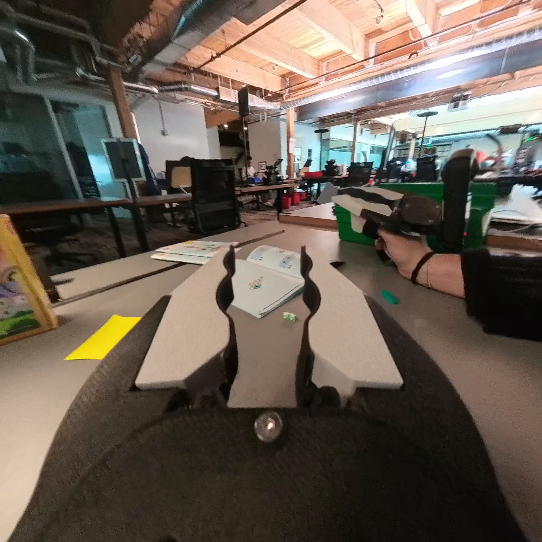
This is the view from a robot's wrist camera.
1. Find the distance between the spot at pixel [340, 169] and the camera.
4.57 meters
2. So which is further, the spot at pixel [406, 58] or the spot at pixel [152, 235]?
the spot at pixel [406, 58]
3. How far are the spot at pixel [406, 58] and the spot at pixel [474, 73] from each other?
1.28 meters
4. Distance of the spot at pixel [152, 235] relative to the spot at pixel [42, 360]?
4.09 meters
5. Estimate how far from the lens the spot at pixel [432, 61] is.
4.36 meters
